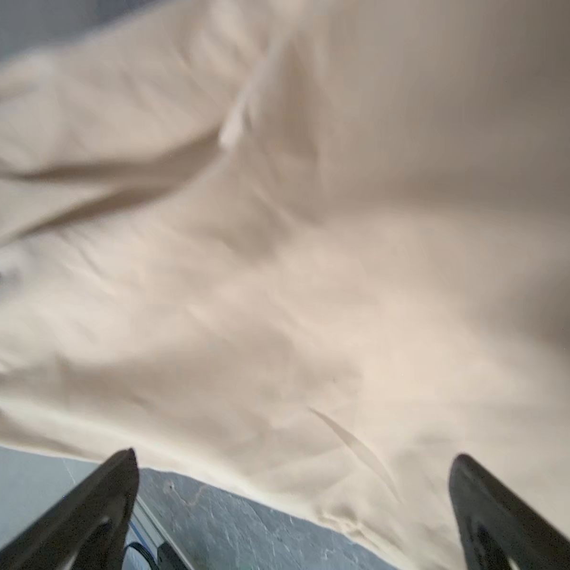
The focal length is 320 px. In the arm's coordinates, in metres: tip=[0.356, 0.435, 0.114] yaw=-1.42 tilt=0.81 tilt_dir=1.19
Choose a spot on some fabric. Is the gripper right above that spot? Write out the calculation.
Fabric: pixel (517, 311)
Going straight down, the gripper lands at: (411, 378)
Error right in the image ~ 0.041 m
Error up in the image ~ 0.035 m
Image right, in the arm's axes = (cos(yaw), sin(yaw)) = (cos(-1.42), sin(-1.42)) = (0.150, -0.989)
Image up, in the arm's axes = (-sin(yaw), cos(yaw)) = (0.989, 0.150)
Move = error right * image right + error up * image up = 0.041 * (0.150, -0.989) + 0.035 * (0.989, 0.150) = (0.041, -0.035) m
Target = tip + move = (0.356, 0.435) + (0.041, -0.035) = (0.397, 0.400) m
Length of the move = sqrt(0.041**2 + (-0.035)**2) = 0.054 m
Lined up (within 0.02 m)? 0.054 >= 0.02, so no
